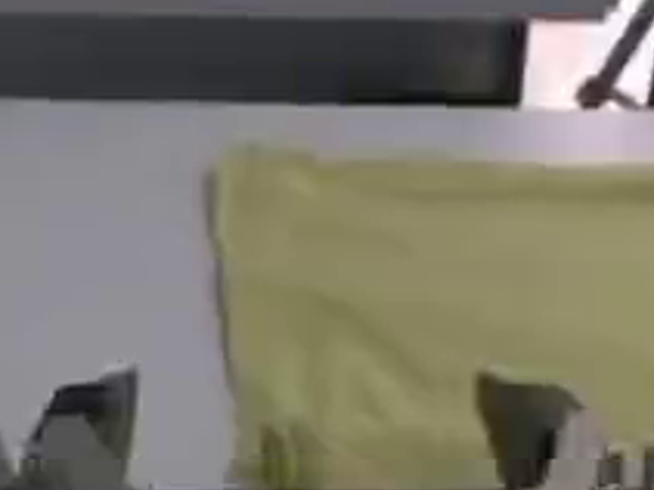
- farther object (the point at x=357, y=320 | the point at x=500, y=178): the point at x=500, y=178
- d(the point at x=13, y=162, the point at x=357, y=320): 194 millimeters
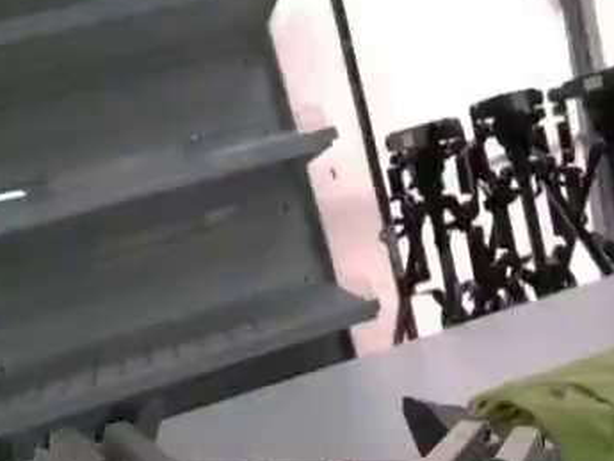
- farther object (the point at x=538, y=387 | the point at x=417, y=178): the point at x=417, y=178
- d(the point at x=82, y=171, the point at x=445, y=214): 881 millimeters
